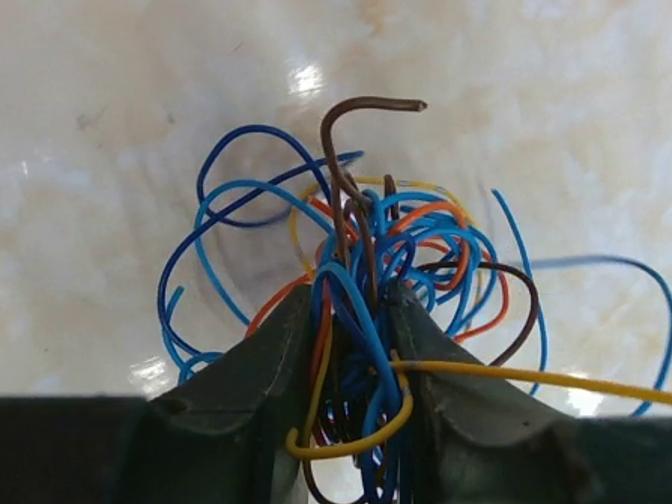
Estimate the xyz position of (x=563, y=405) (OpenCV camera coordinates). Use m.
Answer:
(0.096, 0.065, 0.249)

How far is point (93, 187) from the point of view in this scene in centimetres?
16.5

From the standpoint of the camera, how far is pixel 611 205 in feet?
0.782

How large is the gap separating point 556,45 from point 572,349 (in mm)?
123

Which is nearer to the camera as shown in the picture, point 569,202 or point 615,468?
point 615,468

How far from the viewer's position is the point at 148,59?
0.164m

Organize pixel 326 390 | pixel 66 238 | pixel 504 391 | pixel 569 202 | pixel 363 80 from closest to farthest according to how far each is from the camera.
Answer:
pixel 504 391
pixel 326 390
pixel 66 238
pixel 363 80
pixel 569 202

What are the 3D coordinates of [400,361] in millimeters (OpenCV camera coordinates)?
(10, 17, 94)

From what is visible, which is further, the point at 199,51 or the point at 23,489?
the point at 199,51

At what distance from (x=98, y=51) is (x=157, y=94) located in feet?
0.061

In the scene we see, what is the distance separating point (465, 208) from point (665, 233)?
4.18 inches

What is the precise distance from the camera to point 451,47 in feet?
0.650

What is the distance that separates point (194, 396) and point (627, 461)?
0.198ft

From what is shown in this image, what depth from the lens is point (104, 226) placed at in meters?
0.168

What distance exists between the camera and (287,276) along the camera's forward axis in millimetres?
191

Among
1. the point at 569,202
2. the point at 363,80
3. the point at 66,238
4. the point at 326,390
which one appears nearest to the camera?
the point at 326,390

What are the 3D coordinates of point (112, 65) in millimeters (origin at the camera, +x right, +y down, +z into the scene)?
(-62, -52, 160)

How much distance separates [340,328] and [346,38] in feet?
0.342

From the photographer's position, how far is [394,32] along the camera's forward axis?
0.189 m

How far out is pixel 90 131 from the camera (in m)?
0.162

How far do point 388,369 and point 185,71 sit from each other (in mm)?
114

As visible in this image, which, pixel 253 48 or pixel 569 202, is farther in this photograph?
pixel 569 202

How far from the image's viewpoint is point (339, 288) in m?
0.127
